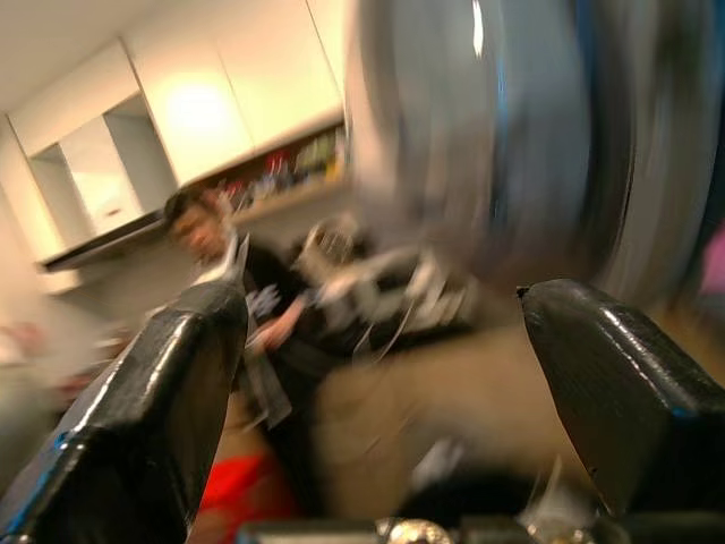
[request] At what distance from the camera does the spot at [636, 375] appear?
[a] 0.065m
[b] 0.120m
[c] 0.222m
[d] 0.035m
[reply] a
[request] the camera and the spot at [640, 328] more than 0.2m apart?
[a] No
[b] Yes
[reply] a
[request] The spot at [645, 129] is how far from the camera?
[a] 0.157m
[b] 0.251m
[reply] b
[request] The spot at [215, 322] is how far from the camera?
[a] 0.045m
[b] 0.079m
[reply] b
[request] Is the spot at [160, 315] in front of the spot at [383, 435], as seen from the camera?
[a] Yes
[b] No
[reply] a
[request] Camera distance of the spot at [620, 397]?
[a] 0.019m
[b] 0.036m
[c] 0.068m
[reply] c
